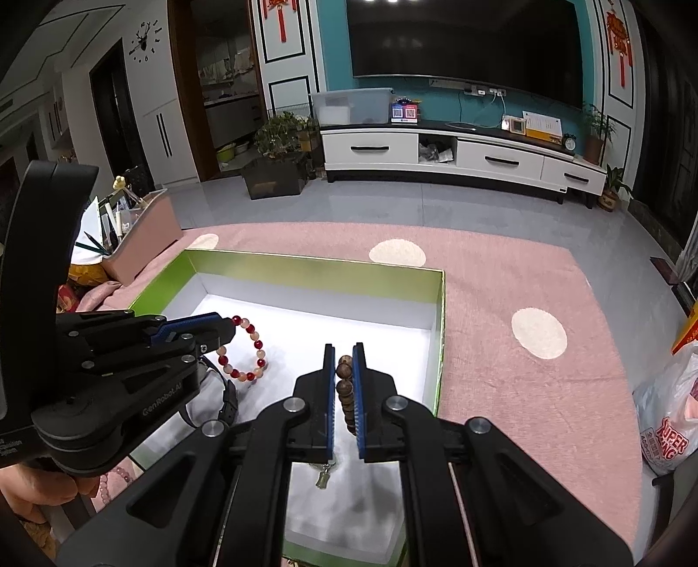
How far from the point at (547, 186) is the point at (287, 137) (meters)? Leave out the unit.
Answer: 1.81
In the actual world, the point at (371, 83) is how far from the point at (328, 504) (meters)? Leave out the unit.
Answer: 2.03
what is the distance from camera to the point at (334, 122) minus the distance to the point at (516, 393)
In meters, please. Leave out the unit.
Answer: 1.27
